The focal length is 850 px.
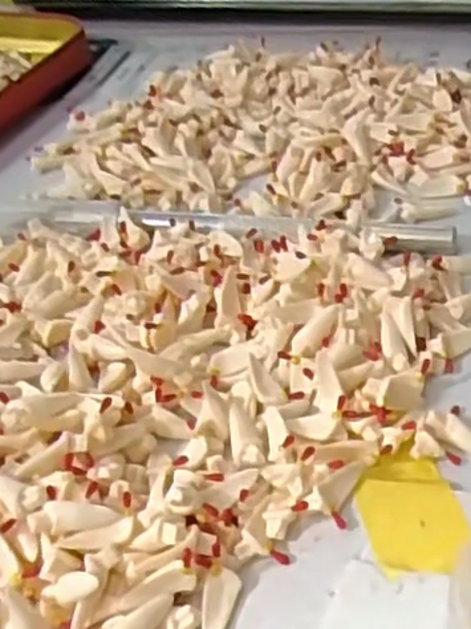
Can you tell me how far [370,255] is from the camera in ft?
0.723

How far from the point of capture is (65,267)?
250 millimetres

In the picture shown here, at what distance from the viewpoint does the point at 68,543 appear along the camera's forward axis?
167 millimetres

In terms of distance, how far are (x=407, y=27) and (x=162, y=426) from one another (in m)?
0.236

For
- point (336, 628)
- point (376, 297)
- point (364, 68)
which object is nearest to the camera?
point (336, 628)

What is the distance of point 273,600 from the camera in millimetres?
160

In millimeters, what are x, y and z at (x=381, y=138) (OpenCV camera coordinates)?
(48, -58, 280)

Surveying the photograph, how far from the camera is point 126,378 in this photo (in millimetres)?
210

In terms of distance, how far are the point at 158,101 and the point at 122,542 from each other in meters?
0.198

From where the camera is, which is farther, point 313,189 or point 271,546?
point 313,189

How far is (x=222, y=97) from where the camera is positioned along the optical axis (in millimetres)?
318

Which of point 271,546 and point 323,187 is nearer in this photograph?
point 271,546

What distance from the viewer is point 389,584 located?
0.154m

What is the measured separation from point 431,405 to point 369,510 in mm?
35

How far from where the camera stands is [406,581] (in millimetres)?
154

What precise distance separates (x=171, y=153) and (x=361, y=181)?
6.8 cm

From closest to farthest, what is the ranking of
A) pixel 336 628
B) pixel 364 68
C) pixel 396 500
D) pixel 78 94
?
pixel 336 628 < pixel 396 500 < pixel 364 68 < pixel 78 94

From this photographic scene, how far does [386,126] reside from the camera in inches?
10.95

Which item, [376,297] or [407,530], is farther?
[376,297]

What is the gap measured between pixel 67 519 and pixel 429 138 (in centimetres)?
17.3

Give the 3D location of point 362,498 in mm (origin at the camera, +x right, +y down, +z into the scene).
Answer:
(26, 38, 173)

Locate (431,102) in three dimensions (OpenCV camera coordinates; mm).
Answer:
(68, -73, 290)
